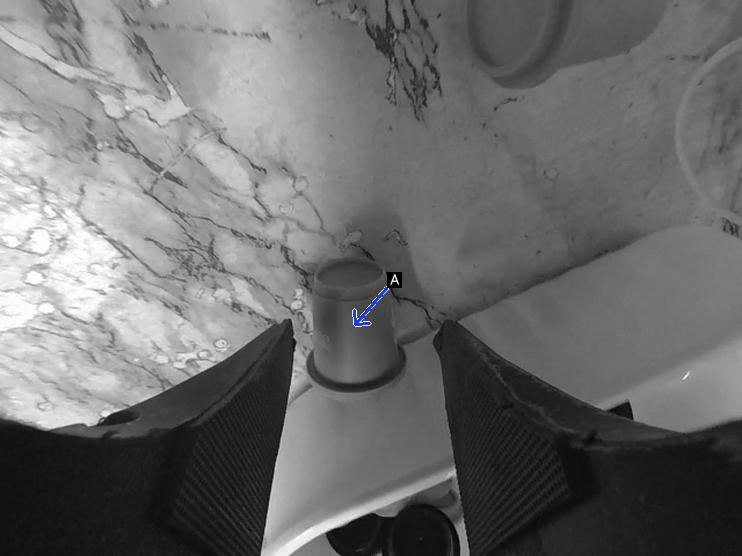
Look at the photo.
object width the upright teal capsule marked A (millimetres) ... 28
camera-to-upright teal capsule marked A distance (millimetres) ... 148
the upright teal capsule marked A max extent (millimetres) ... 49
